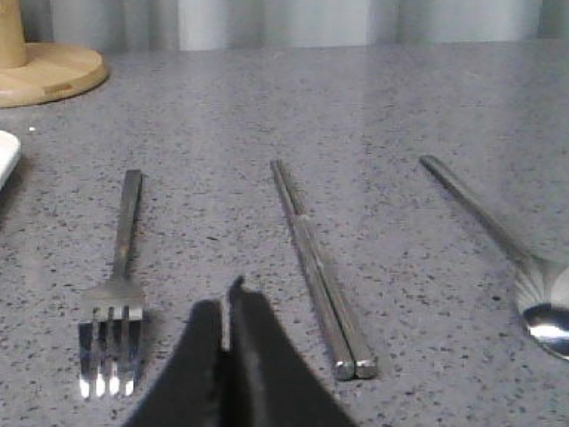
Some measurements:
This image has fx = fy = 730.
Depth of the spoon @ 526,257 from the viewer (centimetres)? 32.2
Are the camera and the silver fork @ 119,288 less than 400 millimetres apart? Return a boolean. True
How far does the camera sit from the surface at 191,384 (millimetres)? 87
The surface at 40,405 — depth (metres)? 0.244
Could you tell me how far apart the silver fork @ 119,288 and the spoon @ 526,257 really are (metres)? 0.170
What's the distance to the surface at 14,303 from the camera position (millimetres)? 294
